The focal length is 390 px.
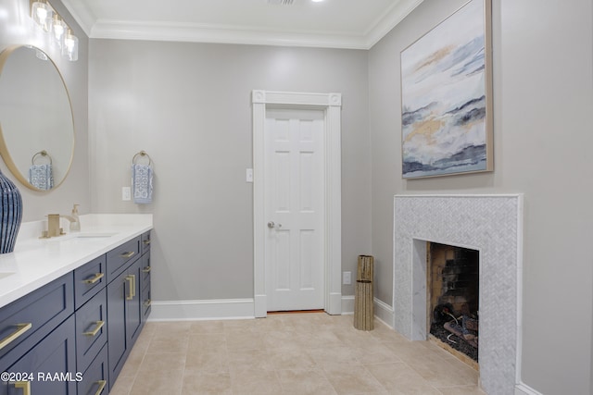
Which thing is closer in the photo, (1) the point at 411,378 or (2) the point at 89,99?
(1) the point at 411,378

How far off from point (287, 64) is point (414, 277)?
7.18 ft

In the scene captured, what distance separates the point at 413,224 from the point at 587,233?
4.47 ft

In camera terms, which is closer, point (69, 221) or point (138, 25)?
point (69, 221)

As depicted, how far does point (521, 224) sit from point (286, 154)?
2.22 meters

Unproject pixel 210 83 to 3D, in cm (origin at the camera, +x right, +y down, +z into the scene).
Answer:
(-77, -103, 352)

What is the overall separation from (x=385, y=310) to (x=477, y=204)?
1499 mm

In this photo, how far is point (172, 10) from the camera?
313 cm

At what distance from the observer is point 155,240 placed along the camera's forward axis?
11.3 ft

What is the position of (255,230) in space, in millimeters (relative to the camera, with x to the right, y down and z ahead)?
(-374, 303, 3539)

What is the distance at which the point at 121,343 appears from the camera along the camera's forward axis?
91.4 inches

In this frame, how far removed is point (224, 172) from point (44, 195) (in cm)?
142

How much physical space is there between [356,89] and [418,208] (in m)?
1.45

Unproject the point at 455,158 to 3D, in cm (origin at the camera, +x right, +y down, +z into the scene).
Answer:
(97, -24, 239)

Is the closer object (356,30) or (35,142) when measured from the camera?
(35,142)

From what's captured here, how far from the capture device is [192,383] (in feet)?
7.52

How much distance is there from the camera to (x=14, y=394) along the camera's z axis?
1.07m

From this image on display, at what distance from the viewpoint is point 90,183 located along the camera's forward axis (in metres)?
3.34

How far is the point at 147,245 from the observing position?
10.8 ft

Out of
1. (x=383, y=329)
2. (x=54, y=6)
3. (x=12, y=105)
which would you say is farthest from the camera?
(x=383, y=329)

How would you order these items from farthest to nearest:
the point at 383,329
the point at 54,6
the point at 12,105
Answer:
1. the point at 383,329
2. the point at 54,6
3. the point at 12,105

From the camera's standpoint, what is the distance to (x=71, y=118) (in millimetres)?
2902

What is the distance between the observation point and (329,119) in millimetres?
3654
